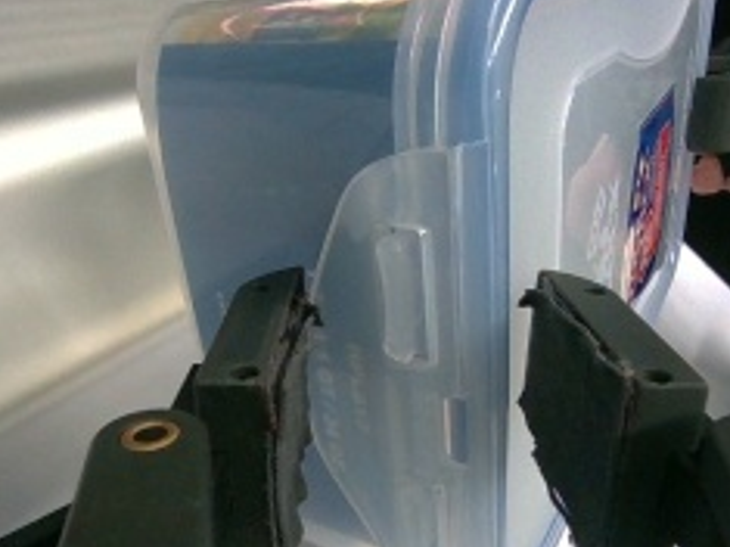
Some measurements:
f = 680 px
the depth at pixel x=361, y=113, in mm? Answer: About 97 millimeters
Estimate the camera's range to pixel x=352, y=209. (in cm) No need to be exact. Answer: About 10 centimeters
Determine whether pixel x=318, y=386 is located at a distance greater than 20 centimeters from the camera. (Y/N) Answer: N
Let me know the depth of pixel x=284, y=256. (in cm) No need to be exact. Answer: About 12 centimeters
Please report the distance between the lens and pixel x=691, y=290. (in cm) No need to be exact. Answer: About 44 centimeters
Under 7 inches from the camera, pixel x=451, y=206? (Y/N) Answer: Y
